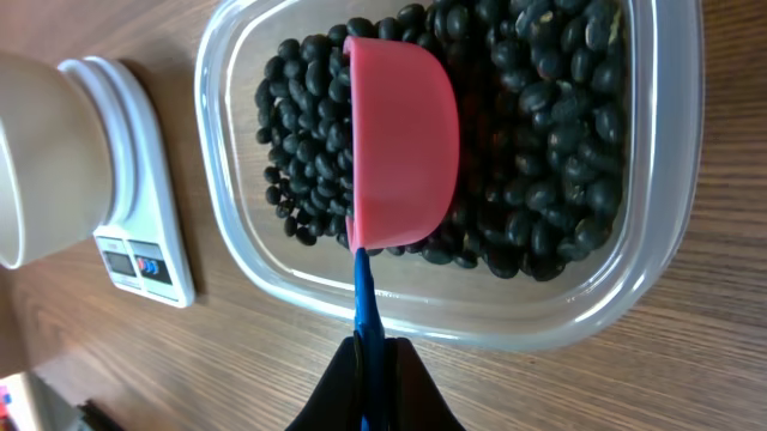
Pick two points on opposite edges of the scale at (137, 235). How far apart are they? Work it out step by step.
Real span ~ 21.6 cm
Edge pixels: (99, 58), (152, 299)
Apparent span = sqrt((152 - 99)**2 + (299 - 58)**2) = 247 px
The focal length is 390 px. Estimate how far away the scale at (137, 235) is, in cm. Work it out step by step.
Distance = focal length * real span / apparent span = 390 * 21.6 / 247 = 34.1 cm
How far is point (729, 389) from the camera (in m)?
0.136
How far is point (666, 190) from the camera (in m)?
0.075
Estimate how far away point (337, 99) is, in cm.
14.1
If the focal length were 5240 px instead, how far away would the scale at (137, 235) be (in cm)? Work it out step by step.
Distance = focal length * real span / apparent span = 5240 * 21.6 / 247 = 458.2 cm
